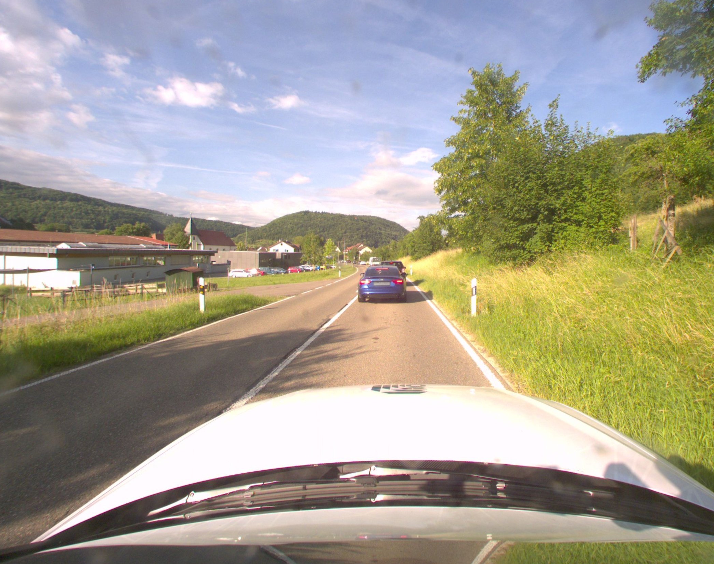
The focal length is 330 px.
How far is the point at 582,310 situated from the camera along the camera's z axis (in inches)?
227

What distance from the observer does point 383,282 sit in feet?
38.4

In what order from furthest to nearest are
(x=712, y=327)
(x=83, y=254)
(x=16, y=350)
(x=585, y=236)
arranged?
(x=83, y=254)
(x=585, y=236)
(x=16, y=350)
(x=712, y=327)

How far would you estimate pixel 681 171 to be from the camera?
5009 mm

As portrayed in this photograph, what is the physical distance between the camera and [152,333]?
7389 mm

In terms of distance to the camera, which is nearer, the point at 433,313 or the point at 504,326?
the point at 504,326

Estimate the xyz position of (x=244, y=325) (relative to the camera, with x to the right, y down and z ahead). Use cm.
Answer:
(-265, 101, 850)

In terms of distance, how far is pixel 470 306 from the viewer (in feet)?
31.6

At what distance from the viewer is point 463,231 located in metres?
22.7

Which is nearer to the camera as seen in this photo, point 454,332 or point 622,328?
point 622,328

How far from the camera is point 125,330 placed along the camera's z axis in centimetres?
722

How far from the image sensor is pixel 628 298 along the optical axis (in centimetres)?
563

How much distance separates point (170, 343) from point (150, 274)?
193ft

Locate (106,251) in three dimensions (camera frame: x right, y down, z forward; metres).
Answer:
(-34.65, -4.36, 50.89)

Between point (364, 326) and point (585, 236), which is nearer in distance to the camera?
point (364, 326)

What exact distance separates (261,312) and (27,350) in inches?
210

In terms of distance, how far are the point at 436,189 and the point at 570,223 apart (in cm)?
1109

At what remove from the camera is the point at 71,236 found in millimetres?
72029

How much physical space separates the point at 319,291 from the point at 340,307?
6.31m

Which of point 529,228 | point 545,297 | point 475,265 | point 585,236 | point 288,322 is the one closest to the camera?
point 545,297

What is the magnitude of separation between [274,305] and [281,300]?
5.87 feet

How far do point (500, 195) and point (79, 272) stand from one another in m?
51.0

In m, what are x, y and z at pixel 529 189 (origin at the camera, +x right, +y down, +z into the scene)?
(8.15, -4.28, 14.51)
